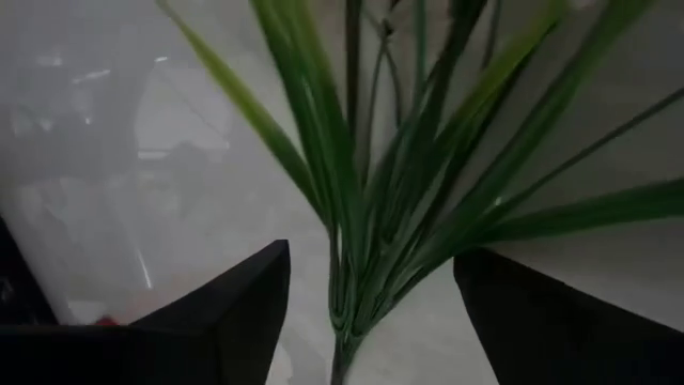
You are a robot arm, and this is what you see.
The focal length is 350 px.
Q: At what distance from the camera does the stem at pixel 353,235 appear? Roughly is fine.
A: 125 millimeters.
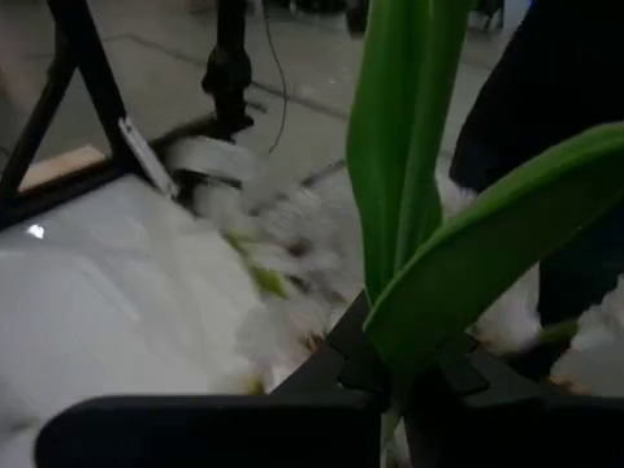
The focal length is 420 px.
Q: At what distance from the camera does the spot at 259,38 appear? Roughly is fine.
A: 4474 millimeters.
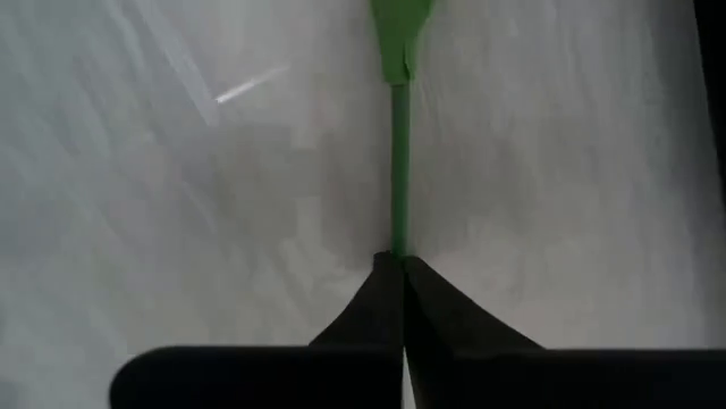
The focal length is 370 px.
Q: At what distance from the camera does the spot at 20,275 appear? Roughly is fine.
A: 125 millimeters.
